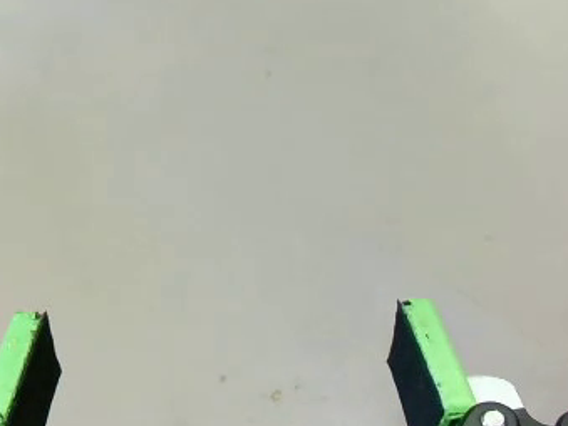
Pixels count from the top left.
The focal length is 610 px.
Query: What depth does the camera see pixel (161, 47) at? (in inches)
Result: 15.7 in
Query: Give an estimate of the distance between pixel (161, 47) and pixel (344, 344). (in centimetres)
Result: 24.0 cm
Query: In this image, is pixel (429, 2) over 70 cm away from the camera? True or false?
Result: false
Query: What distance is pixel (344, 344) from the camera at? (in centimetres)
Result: 27.3 cm
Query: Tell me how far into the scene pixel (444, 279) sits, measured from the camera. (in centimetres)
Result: 27.9 cm
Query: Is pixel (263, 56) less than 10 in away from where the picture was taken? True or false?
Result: false
